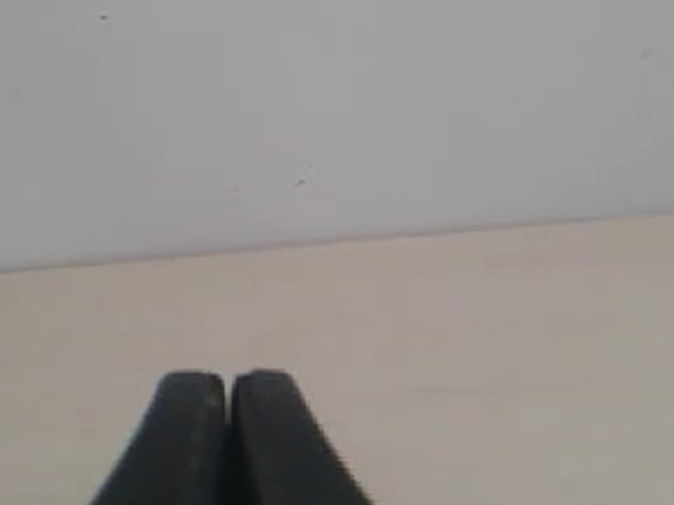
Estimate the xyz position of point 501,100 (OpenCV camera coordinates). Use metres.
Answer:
(0.092, -0.085, 0.645)

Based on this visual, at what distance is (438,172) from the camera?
675 millimetres

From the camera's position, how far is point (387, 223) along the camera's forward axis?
699 mm

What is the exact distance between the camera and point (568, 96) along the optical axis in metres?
0.642

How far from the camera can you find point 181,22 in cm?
62.6

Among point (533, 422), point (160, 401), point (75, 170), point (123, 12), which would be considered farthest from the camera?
point (75, 170)

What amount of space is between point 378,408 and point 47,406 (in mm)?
179

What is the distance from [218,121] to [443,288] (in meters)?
0.160

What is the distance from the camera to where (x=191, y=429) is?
4.02 inches

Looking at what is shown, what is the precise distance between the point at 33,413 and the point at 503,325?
0.253 metres

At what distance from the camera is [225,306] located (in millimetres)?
666

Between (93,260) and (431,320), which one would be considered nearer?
(431,320)

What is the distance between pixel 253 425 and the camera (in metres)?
0.104

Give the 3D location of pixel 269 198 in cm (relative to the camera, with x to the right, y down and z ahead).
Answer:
(-4.1, -3.3, 69.2)

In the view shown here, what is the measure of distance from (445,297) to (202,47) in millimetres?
194

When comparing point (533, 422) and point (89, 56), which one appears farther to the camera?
point (89, 56)

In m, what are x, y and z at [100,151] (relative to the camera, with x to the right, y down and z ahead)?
(-0.143, -0.060, 0.679)

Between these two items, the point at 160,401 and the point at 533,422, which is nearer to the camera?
the point at 160,401

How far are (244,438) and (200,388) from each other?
0.013 metres

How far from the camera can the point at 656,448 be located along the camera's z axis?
53.4 cm

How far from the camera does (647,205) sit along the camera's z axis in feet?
2.230

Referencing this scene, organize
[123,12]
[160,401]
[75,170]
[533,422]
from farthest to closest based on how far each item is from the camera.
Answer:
[75,170]
[123,12]
[533,422]
[160,401]

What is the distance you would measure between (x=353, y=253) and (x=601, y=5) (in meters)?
0.201
